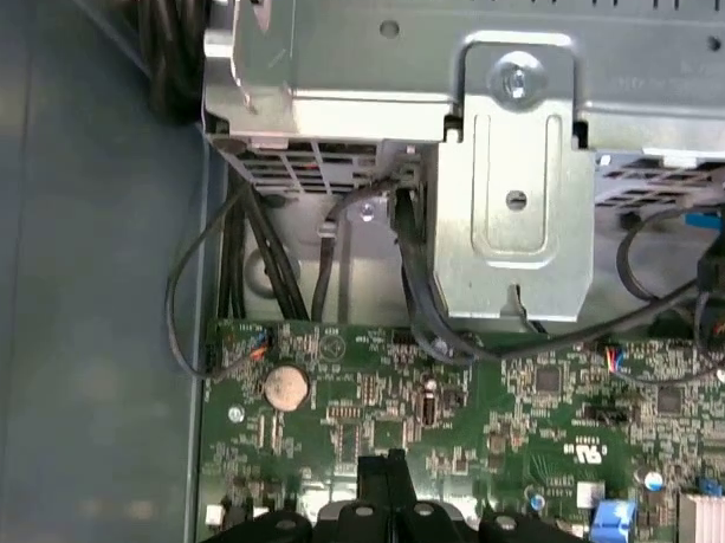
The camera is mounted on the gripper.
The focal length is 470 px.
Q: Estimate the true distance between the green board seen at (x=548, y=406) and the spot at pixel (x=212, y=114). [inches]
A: 7.5 inches
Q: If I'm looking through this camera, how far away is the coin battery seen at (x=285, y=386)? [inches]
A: 8.4 inches
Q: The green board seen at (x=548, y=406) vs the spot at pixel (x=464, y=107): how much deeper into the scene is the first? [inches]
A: 2.9 inches
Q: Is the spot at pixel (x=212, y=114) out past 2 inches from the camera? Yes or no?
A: yes
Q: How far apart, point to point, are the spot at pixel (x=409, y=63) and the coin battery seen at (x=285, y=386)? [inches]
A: 5.7 inches
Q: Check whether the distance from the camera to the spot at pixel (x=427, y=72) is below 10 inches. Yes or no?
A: yes
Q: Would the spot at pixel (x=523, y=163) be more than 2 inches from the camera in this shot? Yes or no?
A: yes
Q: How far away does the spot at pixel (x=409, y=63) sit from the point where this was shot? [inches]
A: 5.7 inches
